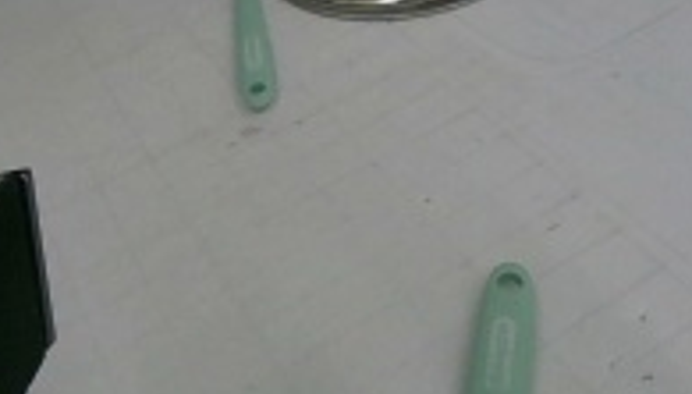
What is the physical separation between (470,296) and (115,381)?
116mm

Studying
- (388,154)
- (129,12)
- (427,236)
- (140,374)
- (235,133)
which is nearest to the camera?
(140,374)

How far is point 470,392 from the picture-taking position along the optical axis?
0.727 ft

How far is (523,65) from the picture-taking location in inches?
12.59

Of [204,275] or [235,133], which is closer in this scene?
[204,275]

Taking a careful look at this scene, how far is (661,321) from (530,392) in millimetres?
47

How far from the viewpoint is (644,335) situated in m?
0.23

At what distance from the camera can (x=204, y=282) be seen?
10.50 inches

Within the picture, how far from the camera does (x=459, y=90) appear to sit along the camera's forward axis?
315mm

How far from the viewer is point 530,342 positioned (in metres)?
0.23

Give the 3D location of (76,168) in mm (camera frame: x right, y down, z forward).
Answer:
(-111, -12, 316)

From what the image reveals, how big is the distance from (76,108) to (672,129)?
24.9cm

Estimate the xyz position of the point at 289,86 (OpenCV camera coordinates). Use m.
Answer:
(-0.025, -0.048, 0.332)

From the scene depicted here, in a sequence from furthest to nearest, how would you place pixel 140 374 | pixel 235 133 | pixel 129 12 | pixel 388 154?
1. pixel 129 12
2. pixel 235 133
3. pixel 388 154
4. pixel 140 374

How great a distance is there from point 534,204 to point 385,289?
0.201 ft

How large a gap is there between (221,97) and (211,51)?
0.04m

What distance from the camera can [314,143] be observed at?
0.31 metres

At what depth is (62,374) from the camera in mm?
249

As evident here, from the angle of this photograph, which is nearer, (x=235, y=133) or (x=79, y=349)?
(x=79, y=349)

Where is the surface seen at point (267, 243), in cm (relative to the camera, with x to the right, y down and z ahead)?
(-2.8, 1.6, 27.5)

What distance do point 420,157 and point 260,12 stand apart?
0.13 meters

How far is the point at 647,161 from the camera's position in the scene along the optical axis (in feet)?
0.91

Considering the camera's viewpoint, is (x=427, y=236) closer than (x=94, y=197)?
Yes
